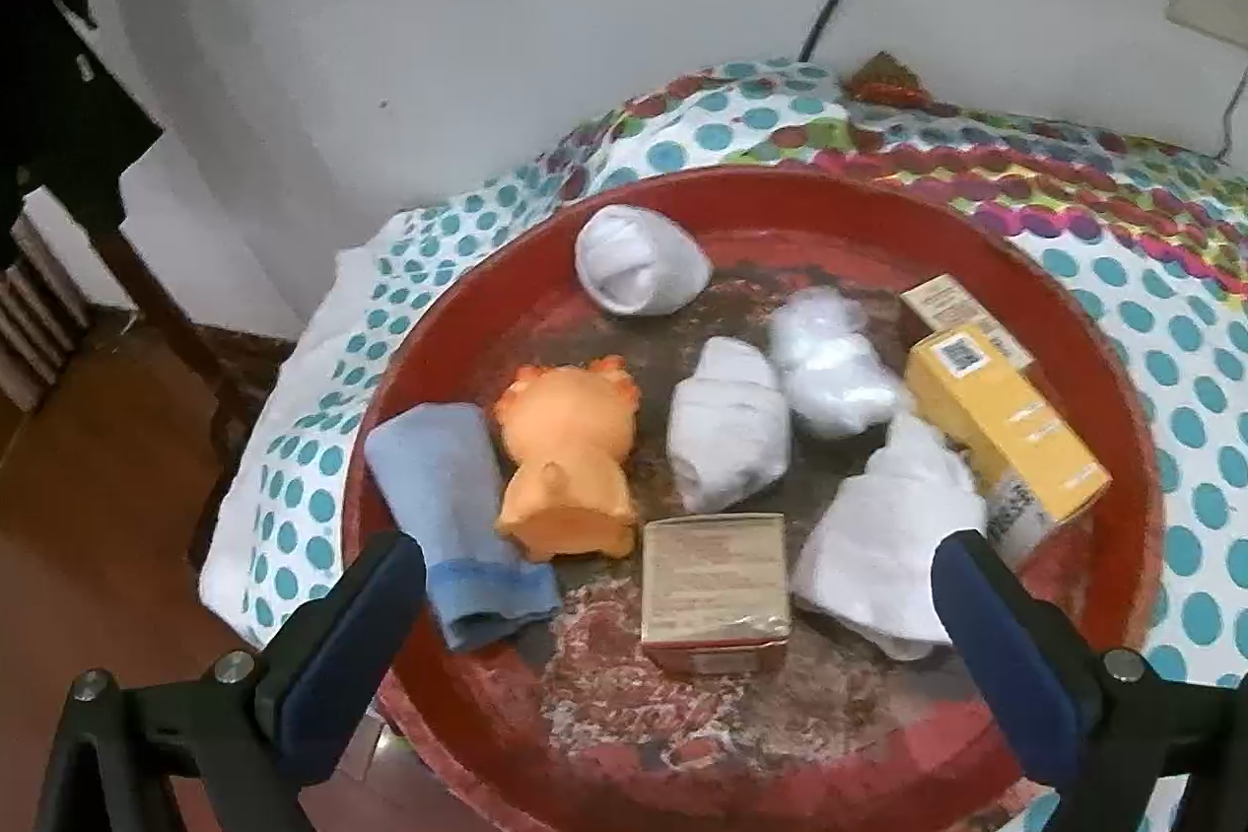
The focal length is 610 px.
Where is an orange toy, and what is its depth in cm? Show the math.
Position in the image: (568, 423)
Opposite edges: (566, 366), (569, 553)
Size in the image = √((569 − 566)² + (553 − 366)²) = 187 px
Real size ≈ 7.1 cm
Depth = focal length × real size ÷ size in the image = 610 × 7.1 ÷ 187 = 23.2 cm
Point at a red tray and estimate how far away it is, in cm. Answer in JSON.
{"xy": [847, 770], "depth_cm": 16.5}
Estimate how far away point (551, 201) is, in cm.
45.9
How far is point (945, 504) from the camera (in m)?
0.174
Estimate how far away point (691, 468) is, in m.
0.216
